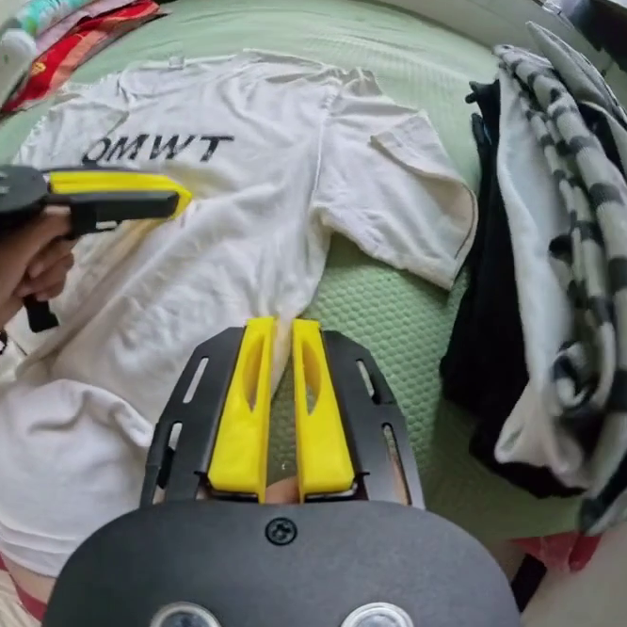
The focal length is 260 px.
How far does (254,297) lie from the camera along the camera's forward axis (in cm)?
18.2

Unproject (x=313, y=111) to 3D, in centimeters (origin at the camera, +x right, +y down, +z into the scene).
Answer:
(0.5, -22.6, 25.0)

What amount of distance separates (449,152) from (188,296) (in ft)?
1.024

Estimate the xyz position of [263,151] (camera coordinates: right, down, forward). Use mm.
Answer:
(-45, -156, 225)

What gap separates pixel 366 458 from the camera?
0.207 ft

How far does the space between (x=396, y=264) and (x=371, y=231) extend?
3.4cm

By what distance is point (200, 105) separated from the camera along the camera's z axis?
243mm

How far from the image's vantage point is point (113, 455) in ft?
0.480

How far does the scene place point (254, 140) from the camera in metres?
0.229

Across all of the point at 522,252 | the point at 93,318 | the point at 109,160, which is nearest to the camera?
the point at 522,252

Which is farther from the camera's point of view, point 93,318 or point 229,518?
point 93,318

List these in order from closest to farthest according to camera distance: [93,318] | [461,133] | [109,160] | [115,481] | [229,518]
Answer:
[229,518]
[115,481]
[93,318]
[109,160]
[461,133]

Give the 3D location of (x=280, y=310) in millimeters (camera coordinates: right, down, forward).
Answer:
(-23, -2, 181)

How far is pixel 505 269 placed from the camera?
0.411 ft

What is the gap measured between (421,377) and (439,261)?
0.097 meters

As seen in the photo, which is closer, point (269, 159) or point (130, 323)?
point (130, 323)

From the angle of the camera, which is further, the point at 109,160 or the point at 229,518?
the point at 109,160

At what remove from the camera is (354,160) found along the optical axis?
23.4cm

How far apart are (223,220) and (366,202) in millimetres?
122

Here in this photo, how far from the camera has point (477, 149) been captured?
266 millimetres

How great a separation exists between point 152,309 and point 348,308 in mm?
145

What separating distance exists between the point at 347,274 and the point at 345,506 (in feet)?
0.553

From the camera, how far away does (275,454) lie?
0.161m
